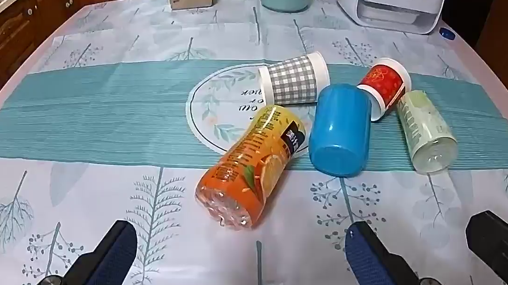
Sliding the blue cup near x=339, y=137 straight sideways out of the frame, which way is the longer trip, left or right? Answer: Left
With y measured downward from the top of the image, whose center has the lower y number, the blue cup near x=339, y=137 or the orange bottle near x=235, y=190? Answer: The blue cup
Counting objects from the left edge of the photo, would the red cup near x=386, y=82 be counted before the orange bottle near x=235, y=190? Answer: No
